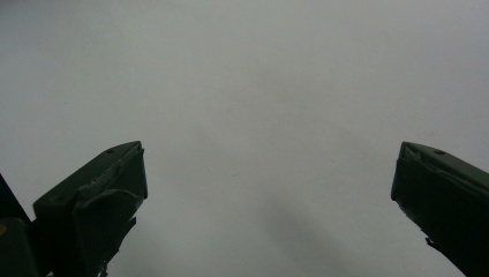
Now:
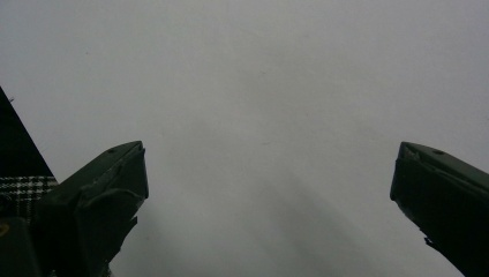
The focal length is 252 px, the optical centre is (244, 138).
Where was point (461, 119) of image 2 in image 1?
[408, 137]
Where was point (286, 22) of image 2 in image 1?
[249, 62]
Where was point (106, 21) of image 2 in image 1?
[84, 72]
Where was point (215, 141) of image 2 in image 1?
[189, 177]
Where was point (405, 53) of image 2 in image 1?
[355, 82]
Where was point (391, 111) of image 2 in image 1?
[347, 135]
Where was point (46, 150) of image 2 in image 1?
[27, 201]
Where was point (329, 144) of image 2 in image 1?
[294, 171]
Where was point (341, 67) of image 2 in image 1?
[301, 99]
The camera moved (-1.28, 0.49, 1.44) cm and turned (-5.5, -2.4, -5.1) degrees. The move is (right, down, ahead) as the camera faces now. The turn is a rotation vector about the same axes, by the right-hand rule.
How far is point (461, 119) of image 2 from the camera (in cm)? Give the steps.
Same point in image 1: (408, 137)
Lens distortion: small
With the camera's turn undone = (408, 137) rotated by (5.5, 2.4, 5.1) degrees = (424, 128)
Parallax in x = 424 - 461 = -37 px
Pixels from centre = 424 - 244 = 180 px
Depth = (focal length * move right - pixels from centre * move ahead) / parallax = (252 * (-1.28) - 180 * 1.44) / (-37) = (-322.56 - 259.2) / (-37) = -581.76 / (-37) = 15.7 cm
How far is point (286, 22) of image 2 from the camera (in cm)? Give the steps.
Same point in image 1: (249, 62)
Lens distortion: small
With the camera's turn undone = (249, 62) rotated by (5.5, 2.4, 5.1) degrees = (268, 36)
Parallax in x = 268 - 286 = -18 px
Pixels from centre = 268 - 244 = 24 px
Depth = (focal length * move right - pixels from centre * move ahead) / parallax = (252 * (-1.28) - 24 * 1.44) / (-18) = (-322.56 - 34.56) / (-18) = -357.12 / (-18) = 19.8 cm
